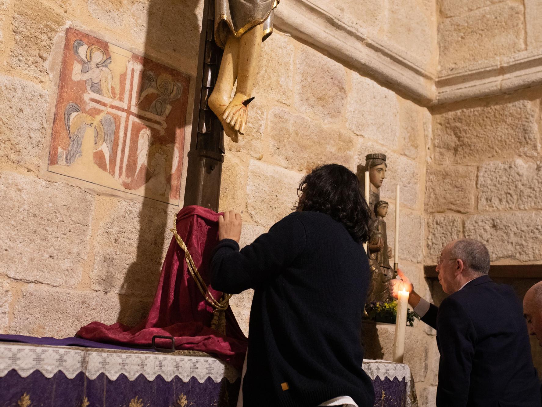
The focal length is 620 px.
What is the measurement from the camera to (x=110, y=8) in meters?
2.92

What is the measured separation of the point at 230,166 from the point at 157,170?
1.71 ft

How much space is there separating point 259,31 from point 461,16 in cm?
287

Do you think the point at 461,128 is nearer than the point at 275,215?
No

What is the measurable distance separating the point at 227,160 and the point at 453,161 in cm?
215

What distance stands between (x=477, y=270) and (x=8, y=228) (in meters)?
2.09

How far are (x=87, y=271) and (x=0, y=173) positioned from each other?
541 mm

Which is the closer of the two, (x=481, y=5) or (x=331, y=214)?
(x=331, y=214)

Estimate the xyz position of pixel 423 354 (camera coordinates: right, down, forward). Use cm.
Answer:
(111, 110, 449)

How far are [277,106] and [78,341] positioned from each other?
6.95ft

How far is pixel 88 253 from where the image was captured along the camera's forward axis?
2702 mm

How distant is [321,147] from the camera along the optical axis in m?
4.01

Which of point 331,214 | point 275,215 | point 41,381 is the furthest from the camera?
point 275,215

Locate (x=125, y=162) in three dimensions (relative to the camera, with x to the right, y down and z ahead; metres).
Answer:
(-0.67, -0.19, 2.87)

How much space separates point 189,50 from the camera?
3247 mm

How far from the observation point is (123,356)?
184cm

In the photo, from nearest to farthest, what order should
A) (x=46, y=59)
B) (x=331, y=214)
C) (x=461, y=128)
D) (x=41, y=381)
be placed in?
(x=41, y=381)
(x=331, y=214)
(x=46, y=59)
(x=461, y=128)

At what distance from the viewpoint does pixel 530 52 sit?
4455mm

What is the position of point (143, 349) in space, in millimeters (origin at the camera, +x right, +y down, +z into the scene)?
(-433, 493, 2111)

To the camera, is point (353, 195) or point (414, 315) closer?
point (353, 195)

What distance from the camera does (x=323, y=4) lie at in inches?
160

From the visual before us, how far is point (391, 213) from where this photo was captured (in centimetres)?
446

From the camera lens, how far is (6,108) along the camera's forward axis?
251 centimetres
